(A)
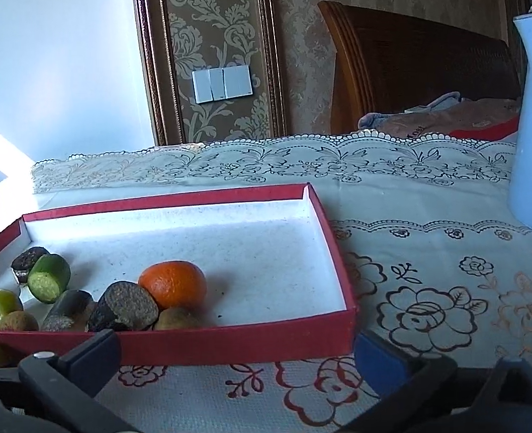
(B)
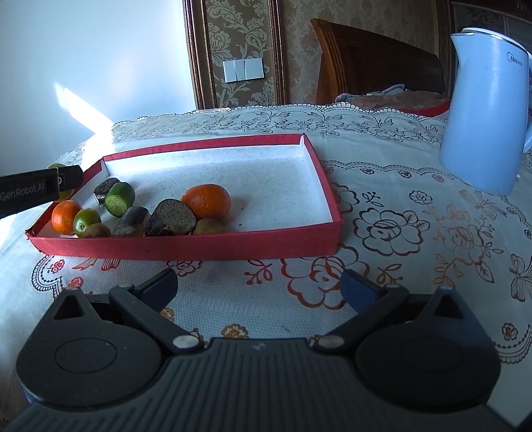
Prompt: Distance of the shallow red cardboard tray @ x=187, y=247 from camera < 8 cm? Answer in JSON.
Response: {"estimate": false}

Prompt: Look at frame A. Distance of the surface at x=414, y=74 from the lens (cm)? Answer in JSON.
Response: {"estimate_cm": 133.8}

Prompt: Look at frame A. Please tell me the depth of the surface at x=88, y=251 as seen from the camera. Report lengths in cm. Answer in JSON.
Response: {"estimate_cm": 33.1}

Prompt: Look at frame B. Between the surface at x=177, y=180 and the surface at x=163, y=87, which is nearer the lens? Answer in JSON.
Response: {"estimate": "surface at x=177, y=180"}

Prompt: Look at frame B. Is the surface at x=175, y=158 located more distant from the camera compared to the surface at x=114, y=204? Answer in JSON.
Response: {"estimate": true}

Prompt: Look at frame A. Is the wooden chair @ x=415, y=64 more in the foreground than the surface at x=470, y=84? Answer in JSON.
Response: {"estimate": true}

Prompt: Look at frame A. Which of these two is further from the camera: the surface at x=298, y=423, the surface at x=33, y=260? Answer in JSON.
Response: {"estimate": "surface at x=33, y=260"}

